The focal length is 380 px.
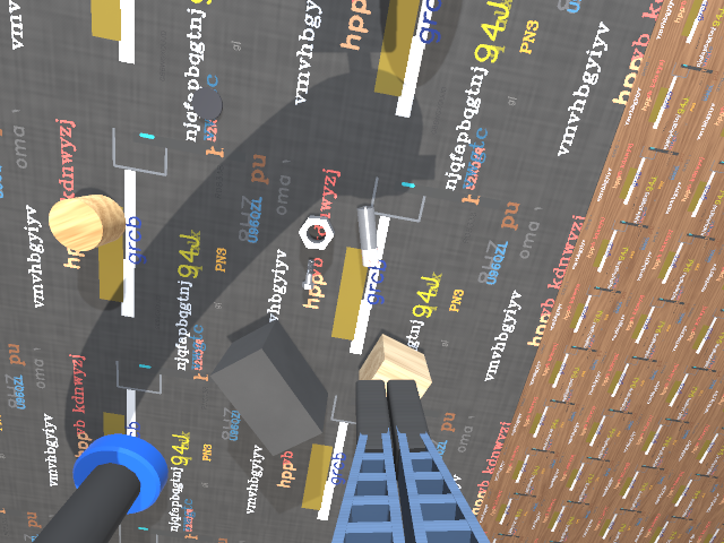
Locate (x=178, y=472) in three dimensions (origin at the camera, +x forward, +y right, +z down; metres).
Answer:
(0.416, -0.200, 0.218)

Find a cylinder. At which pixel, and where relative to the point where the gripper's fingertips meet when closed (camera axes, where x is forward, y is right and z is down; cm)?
(86, 222), offset (17.9, -22.4, -7.8)

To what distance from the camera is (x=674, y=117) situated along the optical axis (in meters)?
1.076

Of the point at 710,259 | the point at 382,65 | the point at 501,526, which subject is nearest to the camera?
the point at 382,65

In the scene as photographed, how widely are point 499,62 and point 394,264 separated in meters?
0.179

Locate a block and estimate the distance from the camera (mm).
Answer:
(273, 388), 318 mm

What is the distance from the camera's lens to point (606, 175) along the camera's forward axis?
3.692ft

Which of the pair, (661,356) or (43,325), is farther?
(661,356)

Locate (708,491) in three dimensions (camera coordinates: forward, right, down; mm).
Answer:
(1485, 1344, 853)

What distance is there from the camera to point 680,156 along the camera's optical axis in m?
1.108

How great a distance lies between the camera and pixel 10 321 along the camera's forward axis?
36.2cm

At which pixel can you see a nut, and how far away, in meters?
(317, 242), 0.327 meters

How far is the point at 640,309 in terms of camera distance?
1.254 meters

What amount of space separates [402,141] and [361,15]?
0.312 feet

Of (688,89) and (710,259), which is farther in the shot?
(710,259)

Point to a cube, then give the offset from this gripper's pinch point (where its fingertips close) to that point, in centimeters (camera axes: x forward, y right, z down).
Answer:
(396, 364), offset (20.0, 2.2, 3.9)

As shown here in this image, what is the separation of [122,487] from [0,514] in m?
0.200

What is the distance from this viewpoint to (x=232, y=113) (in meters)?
0.306

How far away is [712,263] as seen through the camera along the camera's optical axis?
3.953ft

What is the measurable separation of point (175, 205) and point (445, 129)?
0.234 metres

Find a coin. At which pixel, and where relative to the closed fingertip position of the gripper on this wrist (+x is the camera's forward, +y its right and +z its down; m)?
(207, 103), offset (0.179, -0.129, -0.172)

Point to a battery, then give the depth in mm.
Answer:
(368, 235), 321 mm

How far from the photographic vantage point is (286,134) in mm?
310
